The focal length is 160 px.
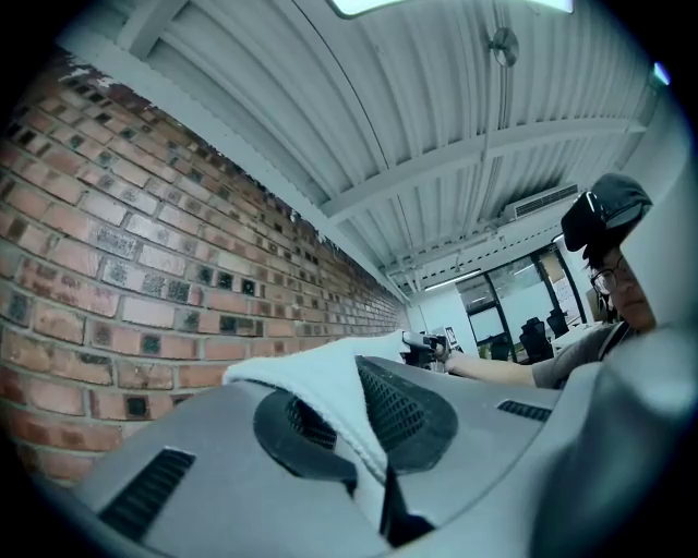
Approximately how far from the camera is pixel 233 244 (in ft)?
1.48

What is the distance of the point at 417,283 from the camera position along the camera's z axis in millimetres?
3294

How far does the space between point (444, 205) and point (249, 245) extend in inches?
78.67

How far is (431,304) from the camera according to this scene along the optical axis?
3737 mm

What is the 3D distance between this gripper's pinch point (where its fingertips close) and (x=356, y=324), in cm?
98.5

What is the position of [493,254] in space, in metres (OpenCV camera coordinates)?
(3.780, -0.586, 3.424)

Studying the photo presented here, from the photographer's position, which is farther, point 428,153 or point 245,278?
point 428,153

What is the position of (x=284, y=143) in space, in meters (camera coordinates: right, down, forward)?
(-0.407, -0.865, 0.852)

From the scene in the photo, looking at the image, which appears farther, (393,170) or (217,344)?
(393,170)

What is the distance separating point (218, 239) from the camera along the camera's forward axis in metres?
0.41

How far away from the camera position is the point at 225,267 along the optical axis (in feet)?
1.32

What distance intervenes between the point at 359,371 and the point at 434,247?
2.81 m

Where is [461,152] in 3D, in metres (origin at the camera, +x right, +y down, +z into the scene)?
(0.876, -0.960, 0.927)

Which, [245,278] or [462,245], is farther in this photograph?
[462,245]

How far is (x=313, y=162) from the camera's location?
3.423ft

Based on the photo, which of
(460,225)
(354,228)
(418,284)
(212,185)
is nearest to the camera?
(212,185)

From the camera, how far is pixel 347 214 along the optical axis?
132.0cm

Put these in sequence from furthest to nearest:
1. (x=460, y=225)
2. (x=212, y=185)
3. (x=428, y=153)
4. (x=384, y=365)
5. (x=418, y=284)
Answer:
(x=418, y=284)
(x=460, y=225)
(x=428, y=153)
(x=212, y=185)
(x=384, y=365)

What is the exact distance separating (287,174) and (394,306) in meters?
2.31

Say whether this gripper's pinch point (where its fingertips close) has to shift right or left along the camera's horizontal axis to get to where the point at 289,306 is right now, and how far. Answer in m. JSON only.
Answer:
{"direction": "left", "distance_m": 0.223}

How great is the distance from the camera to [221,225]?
1.396ft

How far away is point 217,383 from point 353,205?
131.5 centimetres

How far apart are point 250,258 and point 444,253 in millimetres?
2592

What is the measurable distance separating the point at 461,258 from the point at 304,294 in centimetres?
384.8

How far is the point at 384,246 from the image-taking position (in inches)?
89.50

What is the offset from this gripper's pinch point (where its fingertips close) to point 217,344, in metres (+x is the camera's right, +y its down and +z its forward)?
(-0.317, 0.109, 0.207)

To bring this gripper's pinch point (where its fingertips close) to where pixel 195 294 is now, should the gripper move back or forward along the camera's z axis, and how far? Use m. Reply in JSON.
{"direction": "forward", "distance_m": 0.198}
